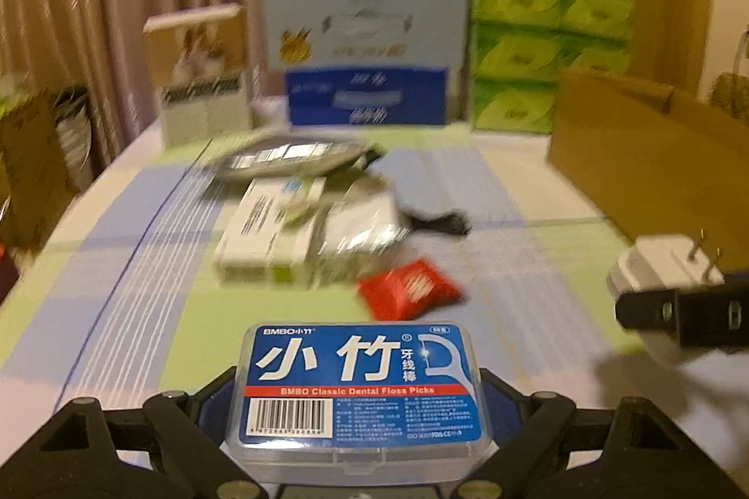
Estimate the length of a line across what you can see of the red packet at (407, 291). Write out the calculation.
Physical span ≈ 6.0 cm
Edges: (366, 306), (448, 278)
Span in the image = √((448 − 366)² + (306 − 278)²) = 87 px
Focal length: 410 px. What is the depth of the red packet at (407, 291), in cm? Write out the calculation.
Distance = focal length × physical span / span in the image = 410 × 6.0 / 87 = 28.3 cm
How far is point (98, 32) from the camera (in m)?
1.112
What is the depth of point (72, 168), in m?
1.185
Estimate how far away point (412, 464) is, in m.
0.113
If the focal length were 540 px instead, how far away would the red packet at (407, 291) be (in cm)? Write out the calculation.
Distance = focal length × physical span / span in the image = 540 × 6.0 / 87 = 37.2 cm
